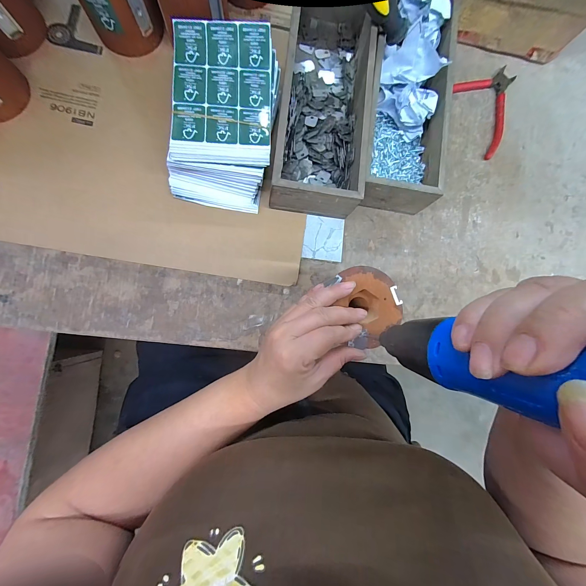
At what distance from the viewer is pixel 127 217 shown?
1.052 ft

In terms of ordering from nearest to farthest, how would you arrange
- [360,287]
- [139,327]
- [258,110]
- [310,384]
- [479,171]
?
[310,384] < [360,287] < [258,110] < [139,327] < [479,171]

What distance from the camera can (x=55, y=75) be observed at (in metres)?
0.326

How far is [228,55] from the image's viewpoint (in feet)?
0.948

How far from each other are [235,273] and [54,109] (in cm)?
29.2

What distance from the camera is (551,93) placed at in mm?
415

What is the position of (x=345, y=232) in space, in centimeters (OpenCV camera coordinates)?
(7.2, -8.3, 36.0)

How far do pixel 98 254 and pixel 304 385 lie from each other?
0.962ft

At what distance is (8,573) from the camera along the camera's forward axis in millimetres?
176

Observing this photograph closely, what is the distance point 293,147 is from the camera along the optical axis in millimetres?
316

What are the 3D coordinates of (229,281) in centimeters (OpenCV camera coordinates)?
(-8.1, -1.5, 33.4)

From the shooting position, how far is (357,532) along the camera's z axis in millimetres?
148

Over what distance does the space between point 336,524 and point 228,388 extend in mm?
131

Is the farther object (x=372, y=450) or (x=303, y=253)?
(x=303, y=253)

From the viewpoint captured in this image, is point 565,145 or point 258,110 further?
point 565,145

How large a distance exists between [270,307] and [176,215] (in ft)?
0.539

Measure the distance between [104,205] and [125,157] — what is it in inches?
2.48

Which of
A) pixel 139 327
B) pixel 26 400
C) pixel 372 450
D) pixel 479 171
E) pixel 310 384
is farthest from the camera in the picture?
pixel 26 400

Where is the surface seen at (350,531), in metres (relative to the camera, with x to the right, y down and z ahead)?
(0.032, 0.134, 0.148)

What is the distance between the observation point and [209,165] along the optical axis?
292mm

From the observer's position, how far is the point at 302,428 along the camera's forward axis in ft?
0.781

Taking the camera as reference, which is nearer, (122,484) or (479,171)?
(122,484)

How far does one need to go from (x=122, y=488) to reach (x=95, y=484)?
2.2cm
